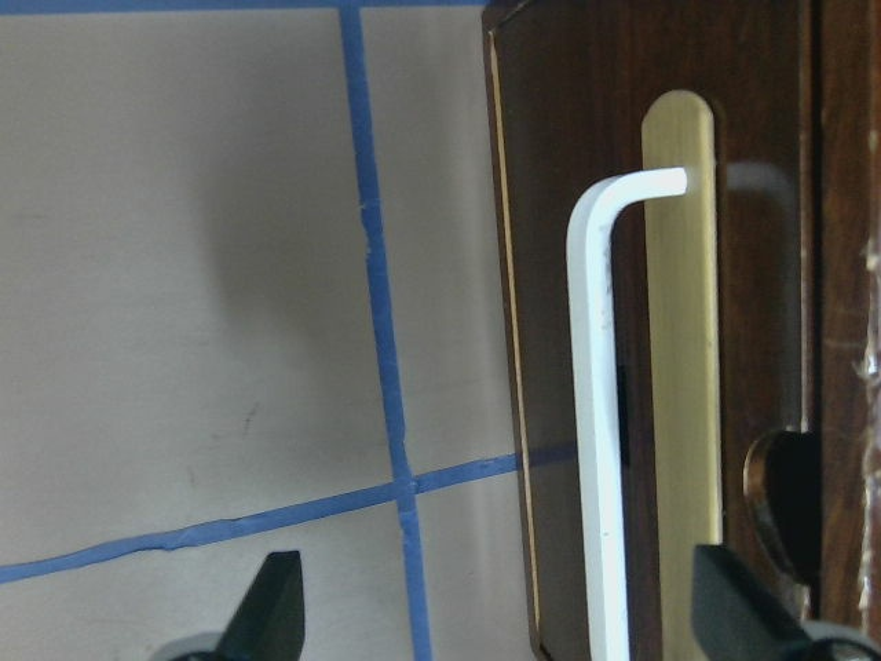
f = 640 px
depth reading for the white handle: 17 centimetres
left or right the white handle: Right
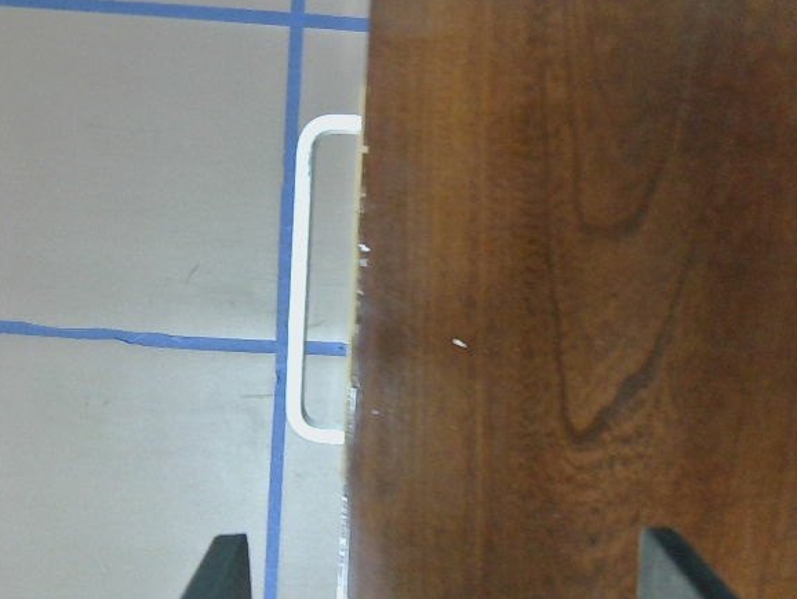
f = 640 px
depth reading for the white handle: 47 centimetres
left or right the white handle: Left
